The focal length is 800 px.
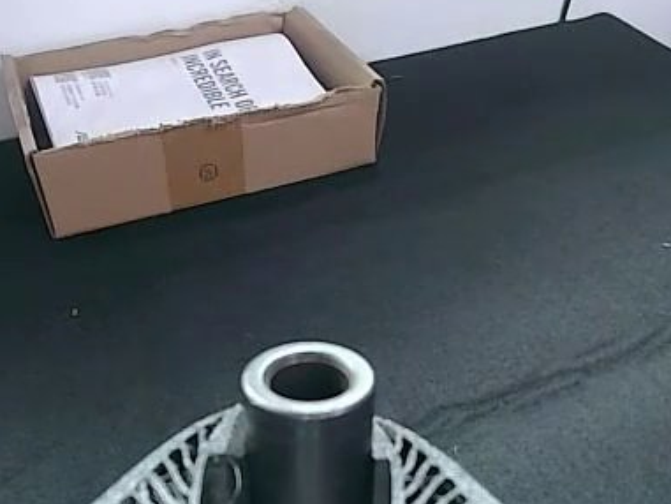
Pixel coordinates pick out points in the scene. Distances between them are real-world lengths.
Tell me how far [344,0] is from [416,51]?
0.240ft

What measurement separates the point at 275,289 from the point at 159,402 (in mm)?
84

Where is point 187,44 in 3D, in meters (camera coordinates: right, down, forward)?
(-0.094, -0.131, 0.517)

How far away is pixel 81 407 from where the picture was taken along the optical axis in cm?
33.2

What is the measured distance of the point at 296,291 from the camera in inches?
15.22

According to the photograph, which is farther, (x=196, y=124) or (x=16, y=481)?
(x=196, y=124)

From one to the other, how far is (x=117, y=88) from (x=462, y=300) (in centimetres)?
23.7

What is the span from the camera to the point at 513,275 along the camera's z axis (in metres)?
0.393

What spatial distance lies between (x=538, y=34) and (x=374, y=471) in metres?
0.536

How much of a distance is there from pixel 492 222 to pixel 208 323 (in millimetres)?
160

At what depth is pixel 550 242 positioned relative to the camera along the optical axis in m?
0.413

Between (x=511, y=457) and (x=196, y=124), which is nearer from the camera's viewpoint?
(x=511, y=457)

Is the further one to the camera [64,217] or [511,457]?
[64,217]

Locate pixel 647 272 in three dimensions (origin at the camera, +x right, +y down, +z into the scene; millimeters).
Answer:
(152, 10, 394)

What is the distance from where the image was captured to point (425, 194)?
44.8 cm

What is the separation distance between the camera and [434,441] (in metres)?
0.317

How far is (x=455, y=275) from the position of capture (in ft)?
1.293

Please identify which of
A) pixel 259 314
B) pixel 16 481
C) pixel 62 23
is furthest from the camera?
pixel 62 23

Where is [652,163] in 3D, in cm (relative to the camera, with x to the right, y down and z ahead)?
(18.2, -5.1, 46.8)

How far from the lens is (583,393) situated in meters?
0.334

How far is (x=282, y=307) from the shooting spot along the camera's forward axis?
1.240ft

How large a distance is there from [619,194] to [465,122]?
109 mm

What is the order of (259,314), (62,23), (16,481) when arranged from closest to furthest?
(16,481) < (259,314) < (62,23)
